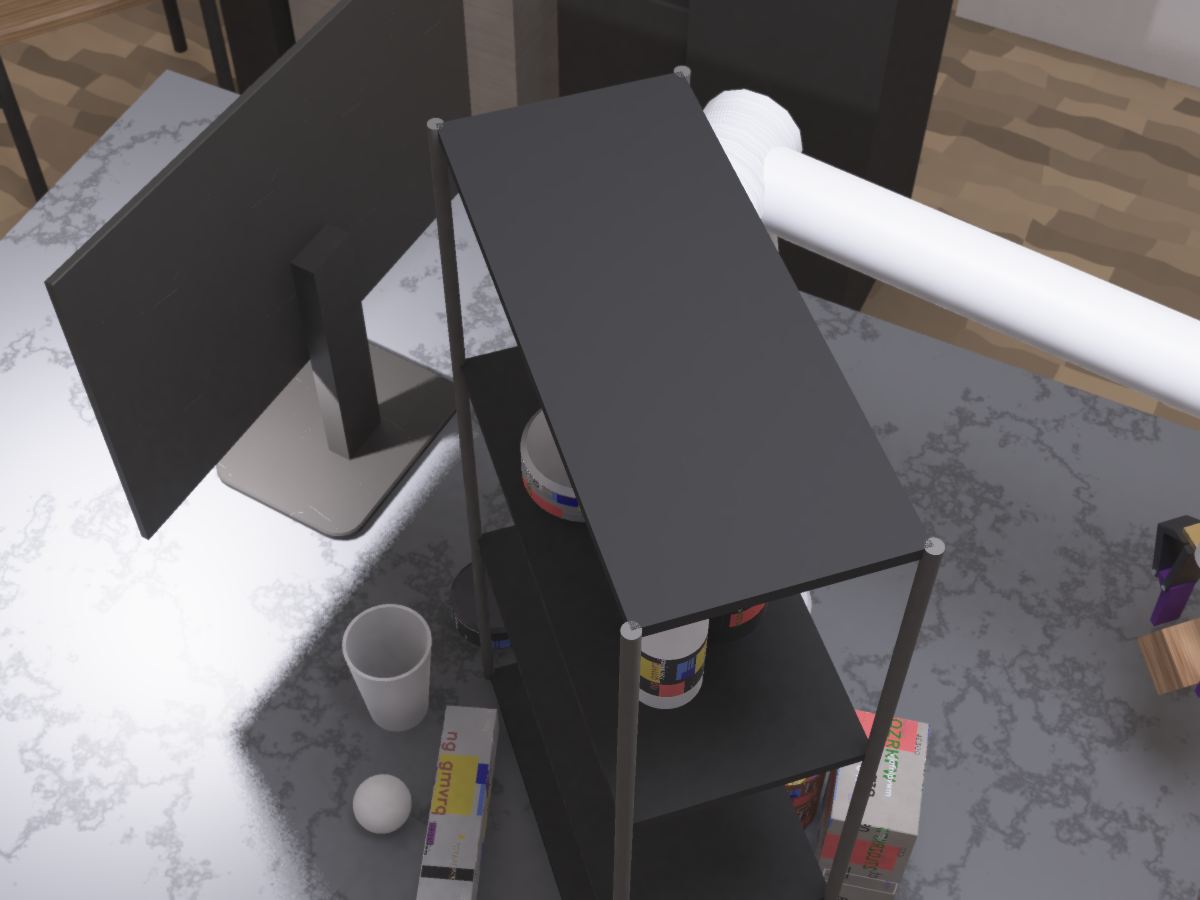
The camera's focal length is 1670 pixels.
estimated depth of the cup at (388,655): 5 feet
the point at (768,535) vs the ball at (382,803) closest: the point at (768,535)
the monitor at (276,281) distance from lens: 5 feet
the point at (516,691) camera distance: 5 feet
